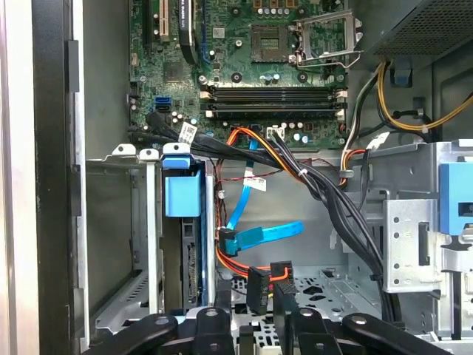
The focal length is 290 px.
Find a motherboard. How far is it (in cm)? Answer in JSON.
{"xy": [219, 75], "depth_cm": 33.0}
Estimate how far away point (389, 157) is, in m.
0.245
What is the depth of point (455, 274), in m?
0.191
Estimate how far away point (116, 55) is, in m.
0.288
